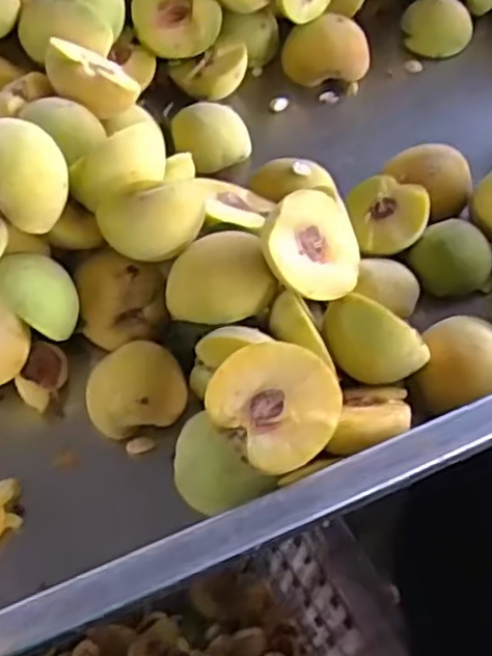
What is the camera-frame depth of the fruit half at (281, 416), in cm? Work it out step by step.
Edge pixels: (234, 352), (323, 449)
Physical size parallel to the image plane ≈ 6.8 cm
Apparent size = √((323 - 234)² + (449 - 352)²) = 132 px
Focal length ≈ 740 px
Distance from the camera = focal length · physical size / apparent size = 740 · 6.8 / 132 = 38.1 cm
